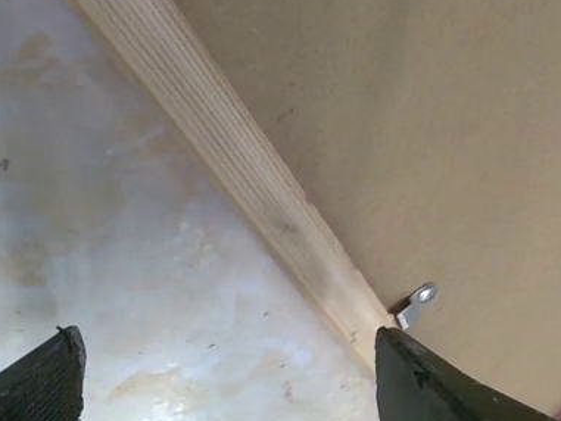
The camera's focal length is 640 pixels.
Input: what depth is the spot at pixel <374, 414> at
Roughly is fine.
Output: 22 cm
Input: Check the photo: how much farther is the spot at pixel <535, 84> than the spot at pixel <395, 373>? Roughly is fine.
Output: 5 cm
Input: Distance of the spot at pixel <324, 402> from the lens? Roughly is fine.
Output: 21 cm
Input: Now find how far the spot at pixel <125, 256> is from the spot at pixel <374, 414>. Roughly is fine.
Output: 12 cm
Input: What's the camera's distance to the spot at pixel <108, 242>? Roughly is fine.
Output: 15 cm
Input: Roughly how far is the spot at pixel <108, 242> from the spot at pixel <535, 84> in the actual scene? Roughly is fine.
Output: 12 cm
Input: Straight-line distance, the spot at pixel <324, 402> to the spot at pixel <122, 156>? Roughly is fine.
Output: 11 cm
